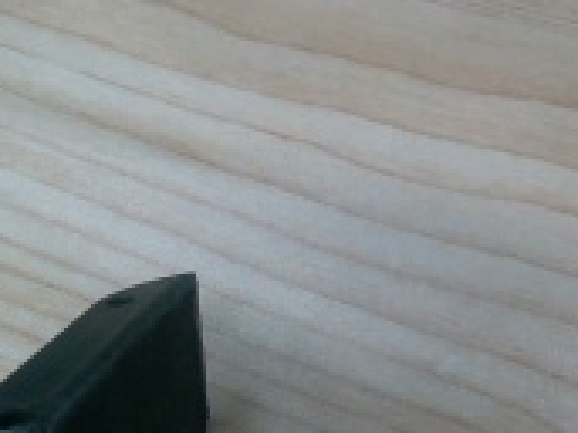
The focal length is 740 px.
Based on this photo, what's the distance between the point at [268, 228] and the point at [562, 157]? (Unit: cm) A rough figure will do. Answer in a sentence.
Measured point to point, the point at [268, 228] and the point at [562, 157] are 5 cm apart.

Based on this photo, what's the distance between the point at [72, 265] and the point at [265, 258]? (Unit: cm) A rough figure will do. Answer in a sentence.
Measured point to point, the point at [72, 265] and the point at [265, 258] are 3 cm apart.

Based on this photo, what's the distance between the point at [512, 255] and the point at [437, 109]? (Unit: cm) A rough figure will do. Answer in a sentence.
Measured point to point, the point at [512, 255] and the point at [437, 109] are 3 cm apart.

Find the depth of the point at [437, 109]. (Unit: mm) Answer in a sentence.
The depth of the point at [437, 109] is 128 mm.

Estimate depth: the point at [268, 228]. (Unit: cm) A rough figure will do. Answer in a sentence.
The depth of the point at [268, 228] is 12 cm.

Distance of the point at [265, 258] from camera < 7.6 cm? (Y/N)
N

